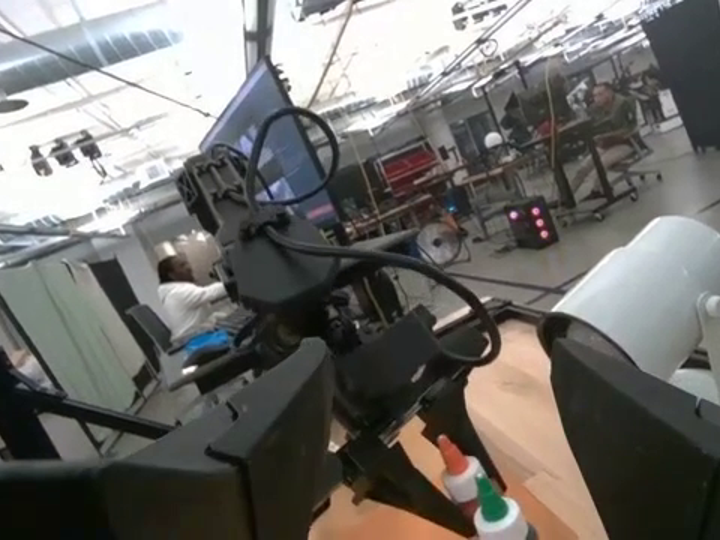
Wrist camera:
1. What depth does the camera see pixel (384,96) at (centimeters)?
489.2 centimeters
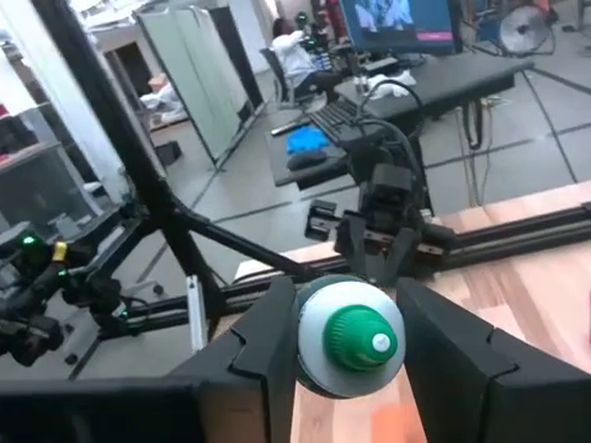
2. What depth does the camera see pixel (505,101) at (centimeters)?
343.1 centimeters
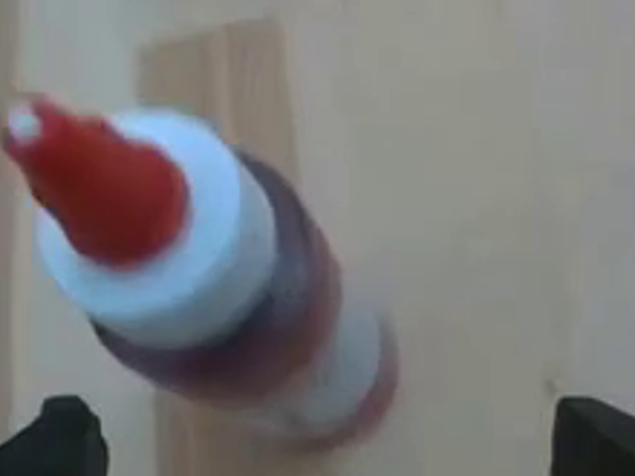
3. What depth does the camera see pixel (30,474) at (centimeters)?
8.2 centimeters
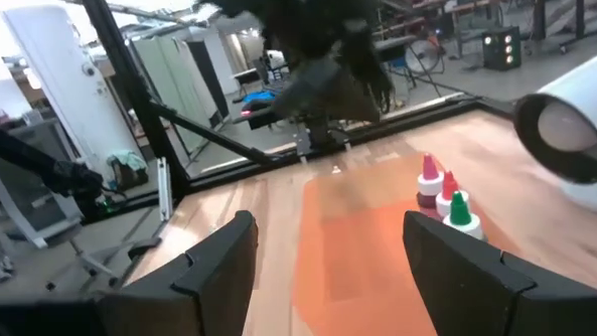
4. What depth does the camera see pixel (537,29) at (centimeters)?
410.4 centimeters
